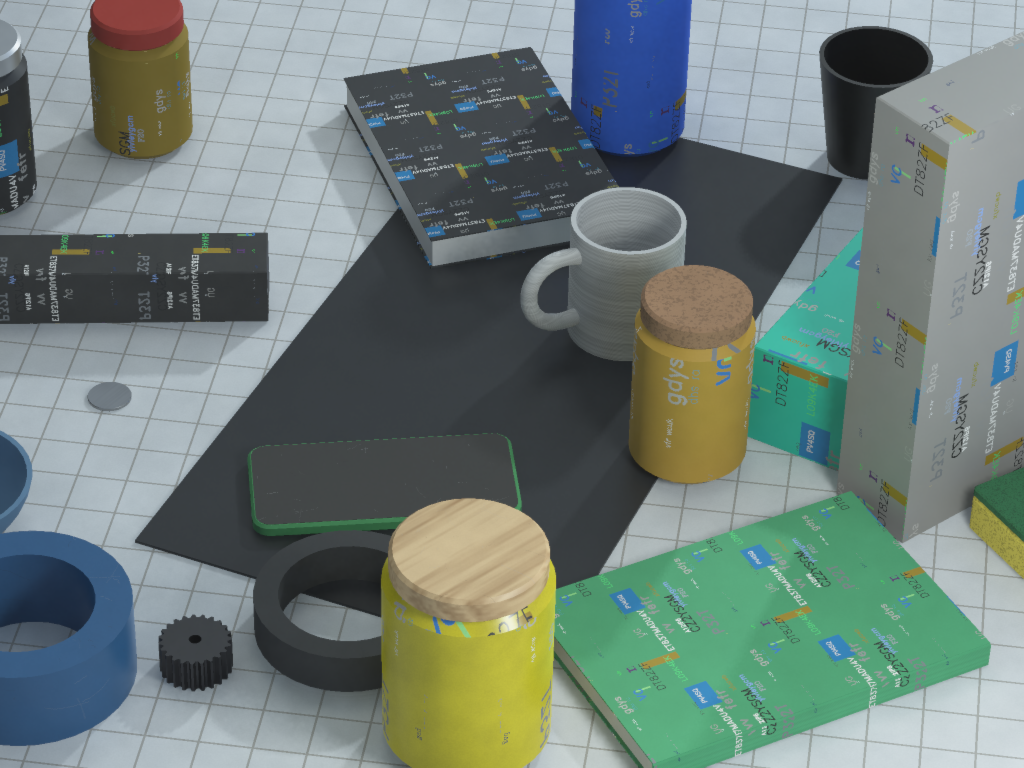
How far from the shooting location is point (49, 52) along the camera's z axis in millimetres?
2272

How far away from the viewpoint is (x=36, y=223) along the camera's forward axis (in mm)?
2118

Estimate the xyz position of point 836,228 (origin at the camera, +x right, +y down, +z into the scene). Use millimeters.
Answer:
(203, -97, 2130)

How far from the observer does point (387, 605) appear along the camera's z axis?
5.554 ft

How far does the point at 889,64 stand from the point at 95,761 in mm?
745

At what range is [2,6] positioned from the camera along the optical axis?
2.316 meters

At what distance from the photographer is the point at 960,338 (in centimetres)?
182.4

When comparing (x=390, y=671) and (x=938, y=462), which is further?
(x=938, y=462)

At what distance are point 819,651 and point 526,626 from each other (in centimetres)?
19.6

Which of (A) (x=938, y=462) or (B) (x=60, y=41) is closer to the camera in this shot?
(A) (x=938, y=462)

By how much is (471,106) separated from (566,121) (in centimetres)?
6.3

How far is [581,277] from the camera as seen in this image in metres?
1.995

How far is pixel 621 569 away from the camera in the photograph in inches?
72.67

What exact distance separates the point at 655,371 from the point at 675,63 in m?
0.332

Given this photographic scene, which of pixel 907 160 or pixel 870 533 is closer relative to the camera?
pixel 907 160

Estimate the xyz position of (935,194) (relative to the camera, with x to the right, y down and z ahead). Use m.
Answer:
(0.218, -0.098, 1.751)

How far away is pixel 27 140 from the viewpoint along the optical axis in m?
2.105

